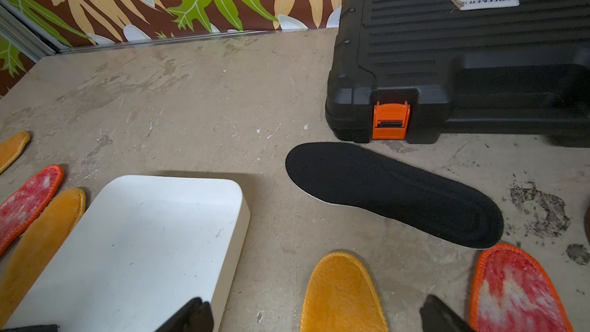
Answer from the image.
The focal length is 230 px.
Relative to the gripper's fingertips, the closer of the black insole at pixel (345, 175) and the fleecy yellow insole at pixel (46, 234) is the black insole.
Since the fleecy yellow insole at pixel (46, 234) won't move, the red insole at pixel (517, 316) must go to the left in the image to meet it.
Looking at the image, the red insole at pixel (517, 316) is positioned relative to the black insole at pixel (345, 175) in this vertical direction: down.
